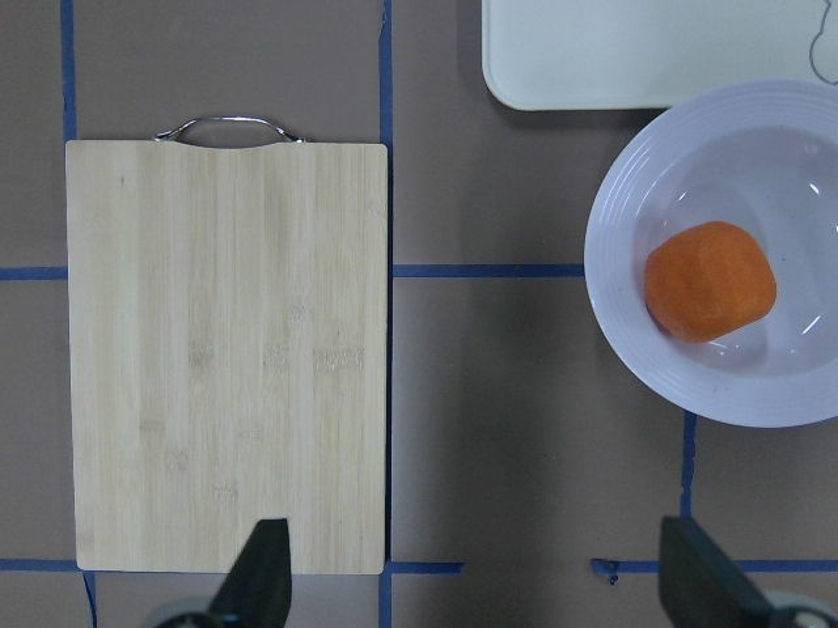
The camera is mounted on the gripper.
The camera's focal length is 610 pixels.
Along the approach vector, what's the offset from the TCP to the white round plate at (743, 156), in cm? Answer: 28.9
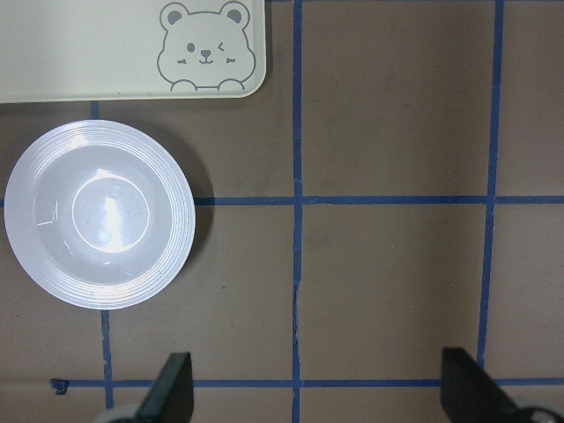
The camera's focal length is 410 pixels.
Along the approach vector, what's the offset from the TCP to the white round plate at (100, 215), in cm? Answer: 34.1
